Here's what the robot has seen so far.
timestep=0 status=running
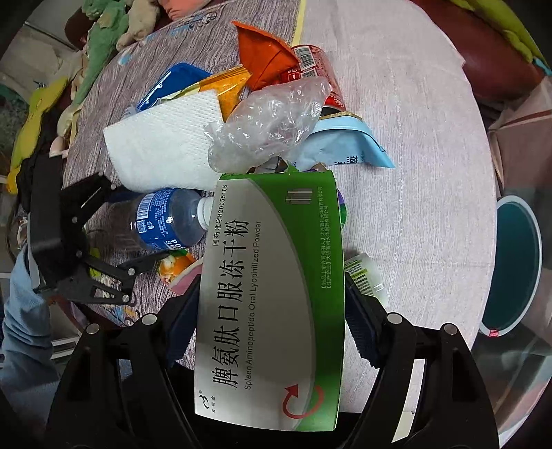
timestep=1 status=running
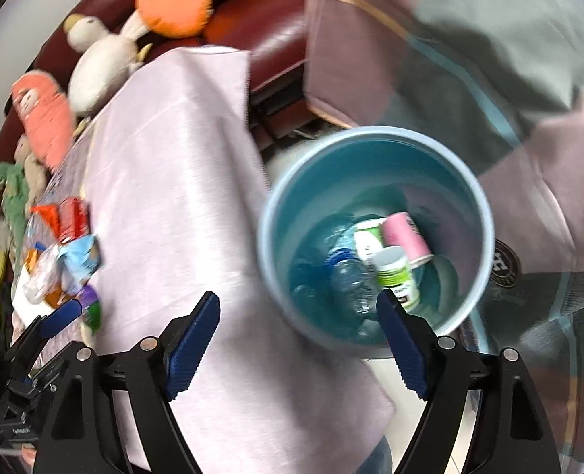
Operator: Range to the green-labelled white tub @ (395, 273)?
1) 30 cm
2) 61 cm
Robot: 1
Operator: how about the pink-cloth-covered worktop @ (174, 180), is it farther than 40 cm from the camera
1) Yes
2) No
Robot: 2
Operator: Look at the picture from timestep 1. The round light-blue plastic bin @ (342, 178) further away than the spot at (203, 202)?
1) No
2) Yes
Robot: 2
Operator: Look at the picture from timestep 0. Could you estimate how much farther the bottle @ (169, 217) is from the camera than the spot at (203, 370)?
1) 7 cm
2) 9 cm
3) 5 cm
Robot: 2
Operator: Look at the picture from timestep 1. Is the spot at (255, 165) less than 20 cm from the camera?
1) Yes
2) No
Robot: 2
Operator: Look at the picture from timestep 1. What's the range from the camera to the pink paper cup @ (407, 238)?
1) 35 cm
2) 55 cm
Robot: 1
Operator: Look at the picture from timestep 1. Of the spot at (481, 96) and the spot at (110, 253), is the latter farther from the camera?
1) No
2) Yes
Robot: 2
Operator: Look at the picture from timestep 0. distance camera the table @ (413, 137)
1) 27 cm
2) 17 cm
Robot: 2
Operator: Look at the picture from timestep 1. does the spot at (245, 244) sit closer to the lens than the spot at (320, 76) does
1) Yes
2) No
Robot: 1
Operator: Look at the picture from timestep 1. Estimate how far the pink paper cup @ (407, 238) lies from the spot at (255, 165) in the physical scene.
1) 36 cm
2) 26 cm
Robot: 2
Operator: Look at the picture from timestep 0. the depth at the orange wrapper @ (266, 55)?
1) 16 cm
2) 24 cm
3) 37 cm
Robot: 1
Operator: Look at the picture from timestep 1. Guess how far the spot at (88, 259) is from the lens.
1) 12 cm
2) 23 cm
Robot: 2
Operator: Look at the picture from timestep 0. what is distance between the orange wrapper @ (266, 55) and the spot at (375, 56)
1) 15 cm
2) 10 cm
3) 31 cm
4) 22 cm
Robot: 1
